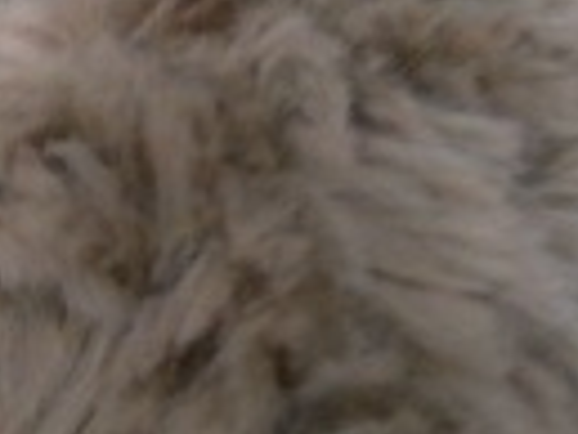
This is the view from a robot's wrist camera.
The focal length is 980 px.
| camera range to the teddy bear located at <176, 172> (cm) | 8.0 |
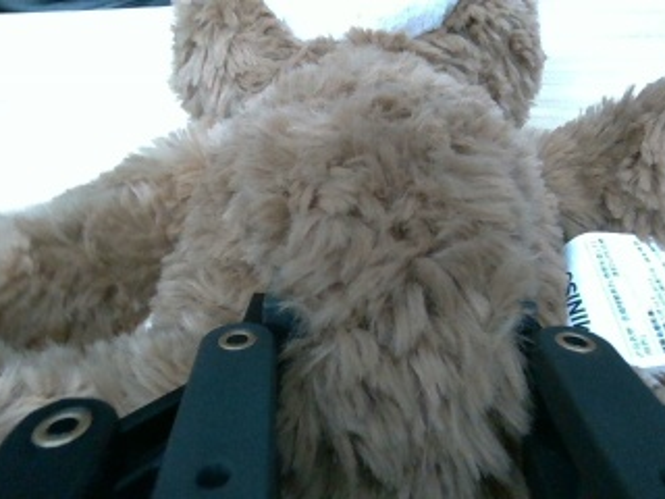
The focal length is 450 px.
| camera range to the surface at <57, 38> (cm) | 38.0 |
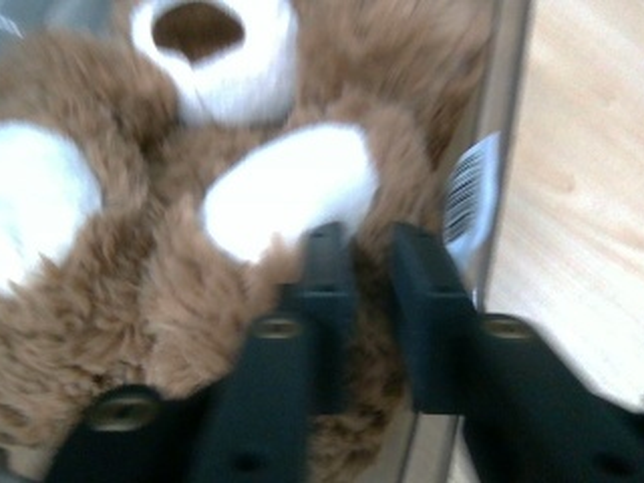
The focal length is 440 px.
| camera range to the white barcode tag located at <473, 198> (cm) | 10.5 |
